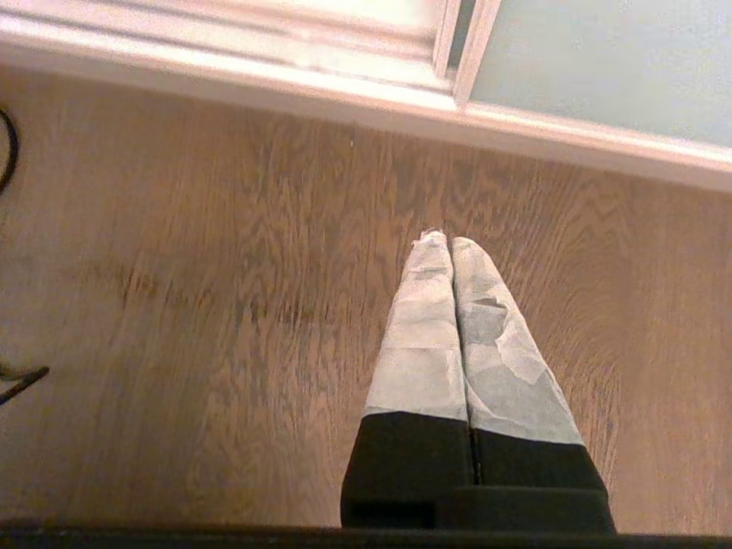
Depth estimate for the matte grey-green sliding wardrobe door at (x=674, y=69), please. Round it.
Answer: I'd say 48 cm.
Could you work out the distance between the brown wood-grain floor at (x=216, y=304) and the pale metal floor track at (x=338, y=81)? Round it.
Answer: Straight line: 33 cm.
what depth is the spot at (x=729, y=402) at
Round it.
Answer: I'd say 64 cm.
The pale metal floor track at (x=338, y=81) is how far from the camera? Round it.
Answer: Depth: 64 cm.
The brown wood-grain floor at (x=216, y=304) — depth? Round it.
Answer: The brown wood-grain floor at (x=216, y=304) sits about 67 cm away.
How far is the spot at (x=672, y=103) from me, looking through this camera? Round it.
Answer: Close to 53 cm.
